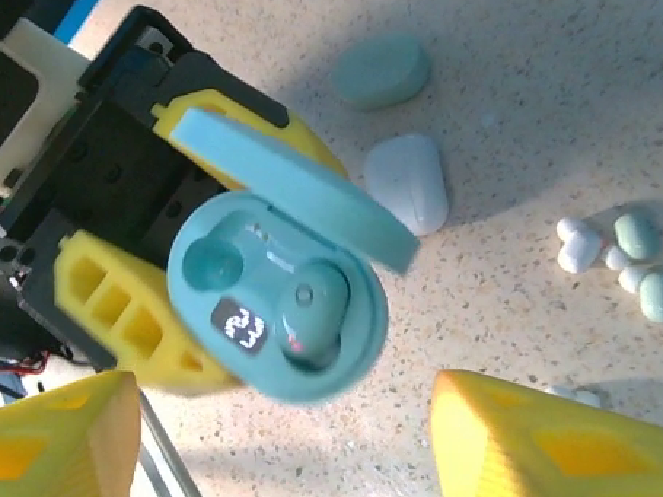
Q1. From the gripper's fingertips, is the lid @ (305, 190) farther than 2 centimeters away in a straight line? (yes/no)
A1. yes

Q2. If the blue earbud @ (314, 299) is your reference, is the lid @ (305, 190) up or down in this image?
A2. up

